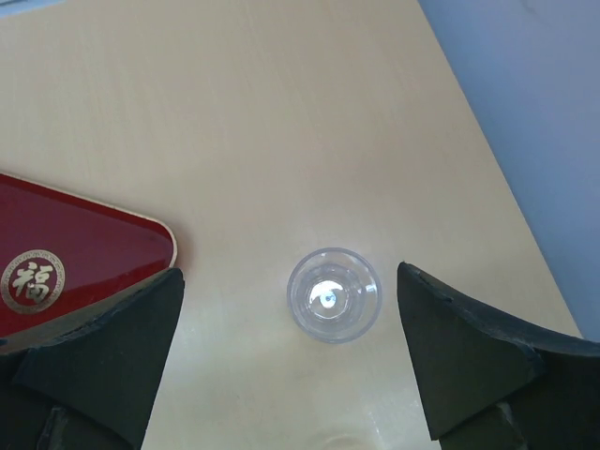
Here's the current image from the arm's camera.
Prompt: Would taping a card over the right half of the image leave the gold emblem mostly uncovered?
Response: yes

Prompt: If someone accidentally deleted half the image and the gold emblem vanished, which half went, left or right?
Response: left

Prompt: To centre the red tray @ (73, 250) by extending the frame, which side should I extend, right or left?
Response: left

